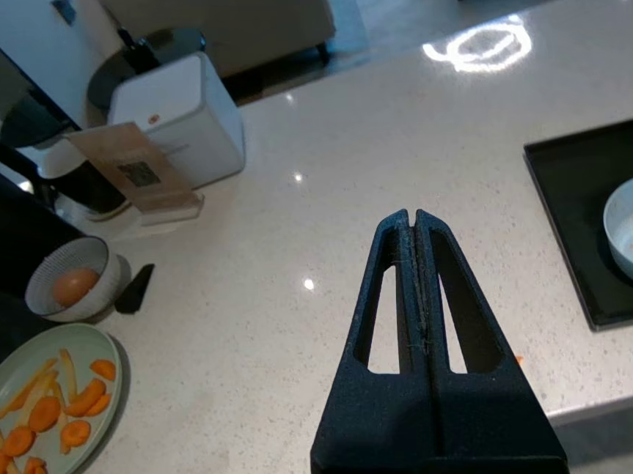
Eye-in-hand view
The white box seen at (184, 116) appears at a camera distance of six hundred thirty-five millimetres.
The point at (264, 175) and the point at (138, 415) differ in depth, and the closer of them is the point at (138, 415).
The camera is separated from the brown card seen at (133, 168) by six hundred sixty-four millimetres.
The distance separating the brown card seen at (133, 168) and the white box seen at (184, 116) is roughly one hundred one millimetres.
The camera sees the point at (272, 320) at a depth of five hundred fifty millimetres.
